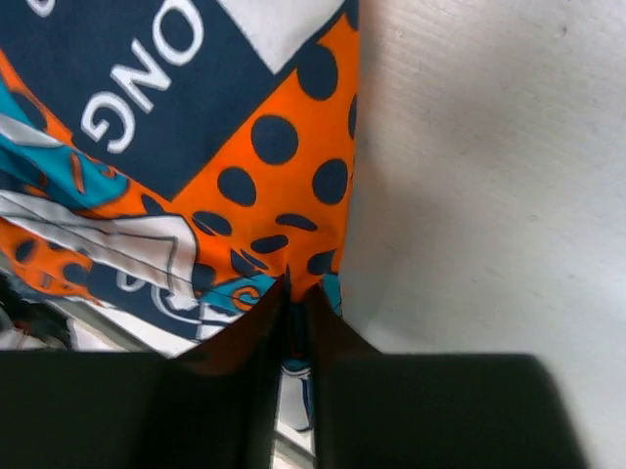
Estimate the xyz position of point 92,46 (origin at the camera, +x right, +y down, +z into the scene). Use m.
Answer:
(-0.073, -0.064, 0.124)

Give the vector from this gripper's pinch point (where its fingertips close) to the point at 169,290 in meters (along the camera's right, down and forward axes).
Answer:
(-0.062, 0.007, 0.032)

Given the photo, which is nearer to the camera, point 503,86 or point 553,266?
point 503,86

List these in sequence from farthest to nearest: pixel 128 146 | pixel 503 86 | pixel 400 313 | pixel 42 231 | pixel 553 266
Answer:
pixel 42 231 > pixel 400 313 > pixel 128 146 > pixel 553 266 > pixel 503 86

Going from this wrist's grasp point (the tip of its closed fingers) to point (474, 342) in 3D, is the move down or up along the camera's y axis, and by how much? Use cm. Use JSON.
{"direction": "down", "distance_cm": 2.5}

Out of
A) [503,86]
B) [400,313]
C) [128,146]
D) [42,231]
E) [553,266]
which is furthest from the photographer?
[42,231]

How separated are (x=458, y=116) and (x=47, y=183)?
17.7 cm

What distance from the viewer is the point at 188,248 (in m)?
0.167

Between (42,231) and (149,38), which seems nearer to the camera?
(149,38)

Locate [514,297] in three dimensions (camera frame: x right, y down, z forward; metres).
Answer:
(0.072, 0.020, 0.136)

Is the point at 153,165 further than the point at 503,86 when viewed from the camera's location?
Yes

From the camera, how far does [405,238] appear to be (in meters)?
0.142

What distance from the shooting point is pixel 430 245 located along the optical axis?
13.9 centimetres

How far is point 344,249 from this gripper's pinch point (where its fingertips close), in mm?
25

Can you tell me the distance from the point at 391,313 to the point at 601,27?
0.118 metres

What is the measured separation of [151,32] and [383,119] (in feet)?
0.249

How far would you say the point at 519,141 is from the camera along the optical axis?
107 mm

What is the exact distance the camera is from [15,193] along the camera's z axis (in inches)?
6.99

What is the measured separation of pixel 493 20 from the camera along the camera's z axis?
9.4 centimetres

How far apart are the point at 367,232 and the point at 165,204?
0.082 metres

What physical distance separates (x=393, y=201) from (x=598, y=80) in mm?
65

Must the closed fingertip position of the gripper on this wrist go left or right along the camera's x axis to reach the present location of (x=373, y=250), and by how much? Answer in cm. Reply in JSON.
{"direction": "right", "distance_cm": 3.0}

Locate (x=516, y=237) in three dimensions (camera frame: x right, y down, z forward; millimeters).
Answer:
(66, -1, 123)

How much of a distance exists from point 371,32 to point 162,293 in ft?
0.473

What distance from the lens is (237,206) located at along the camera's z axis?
139mm

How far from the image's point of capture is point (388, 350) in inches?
7.15

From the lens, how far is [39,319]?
365mm
